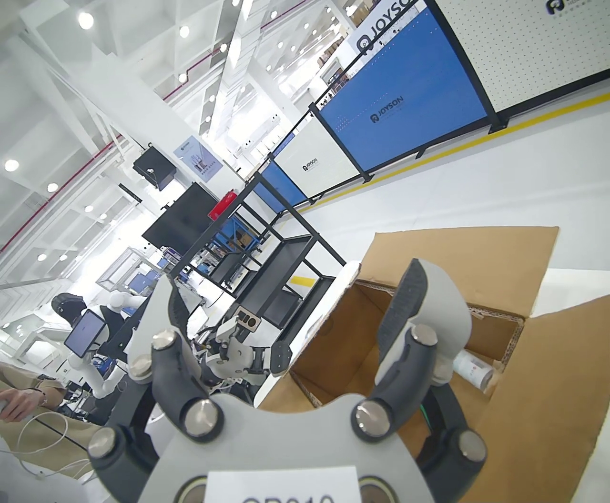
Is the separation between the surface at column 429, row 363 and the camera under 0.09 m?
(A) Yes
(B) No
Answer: (A) Yes
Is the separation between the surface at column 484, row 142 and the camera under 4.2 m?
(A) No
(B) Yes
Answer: (B) Yes
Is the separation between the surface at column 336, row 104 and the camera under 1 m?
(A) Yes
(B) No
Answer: (B) No
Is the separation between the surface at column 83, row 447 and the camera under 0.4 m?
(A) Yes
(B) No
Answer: (B) No
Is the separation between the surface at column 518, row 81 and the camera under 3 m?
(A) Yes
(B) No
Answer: (A) Yes
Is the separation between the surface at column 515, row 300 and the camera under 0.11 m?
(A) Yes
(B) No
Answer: (B) No
